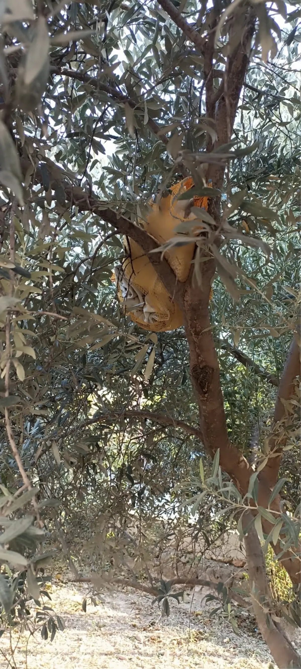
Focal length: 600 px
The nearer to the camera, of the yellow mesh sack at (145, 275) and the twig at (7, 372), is the twig.
